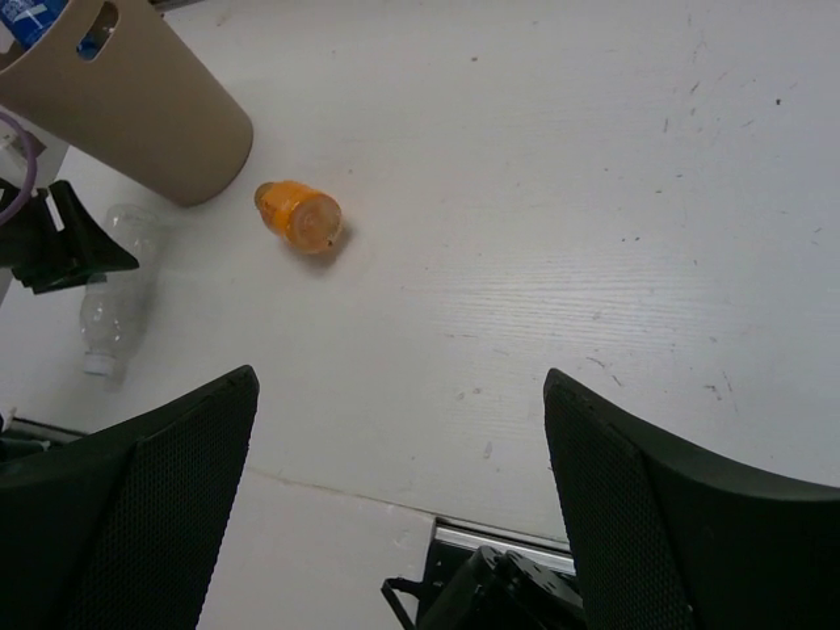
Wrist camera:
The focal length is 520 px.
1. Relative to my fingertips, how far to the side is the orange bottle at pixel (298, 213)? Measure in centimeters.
About 11.3 cm left.
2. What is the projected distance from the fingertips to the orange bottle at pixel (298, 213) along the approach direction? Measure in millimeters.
313 mm in the pointing direction.
